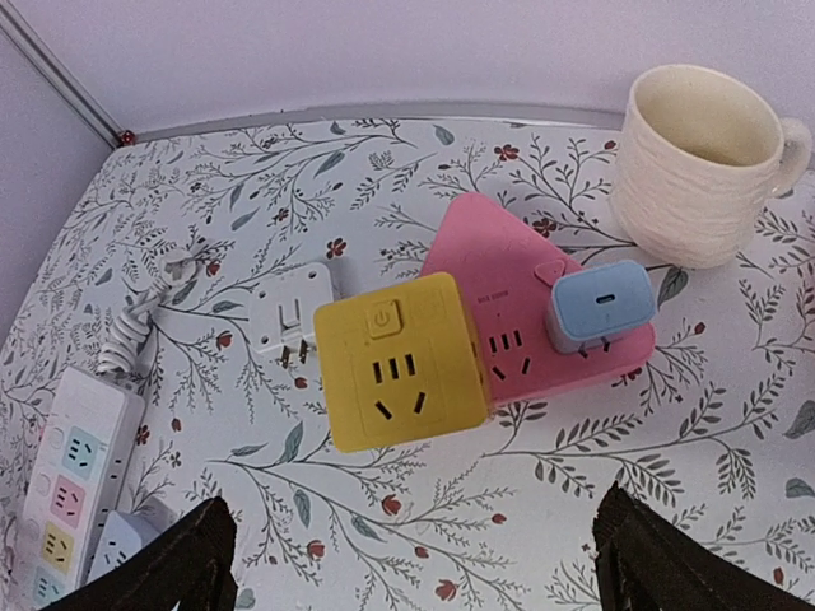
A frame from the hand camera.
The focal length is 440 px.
- If someone wants the gripper to touch the light-blue charger, which way, right or left, should they move it in the camera's view?
= right
- Which way, left or right, would the light-blue charger travel in the picture if someone kicked it straight at the power button located at column 383, row 315?
= left
- Is nudging the pink block located at column 504, row 267 to the right in the camera frame the way to close the gap between it and the gripper?
= no
